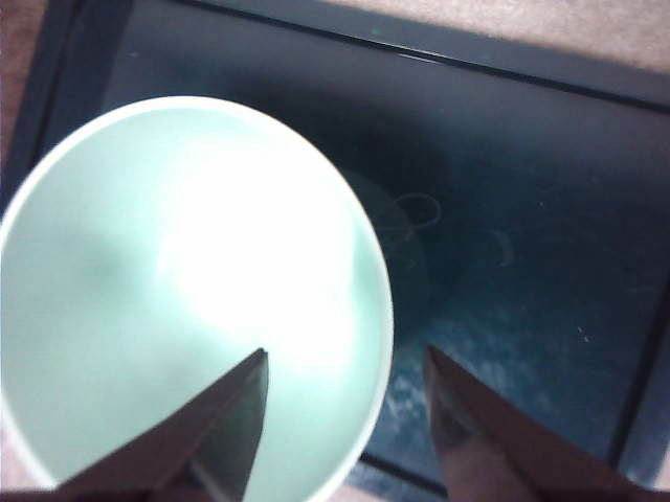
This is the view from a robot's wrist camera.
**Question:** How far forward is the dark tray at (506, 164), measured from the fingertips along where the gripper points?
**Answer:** 5.6 centimeters

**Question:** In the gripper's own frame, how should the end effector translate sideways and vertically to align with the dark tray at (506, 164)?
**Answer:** 5.4 centimeters to the right; 4.1 centimeters up

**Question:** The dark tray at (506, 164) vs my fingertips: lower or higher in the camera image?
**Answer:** higher

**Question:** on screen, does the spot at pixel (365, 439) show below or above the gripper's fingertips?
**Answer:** below

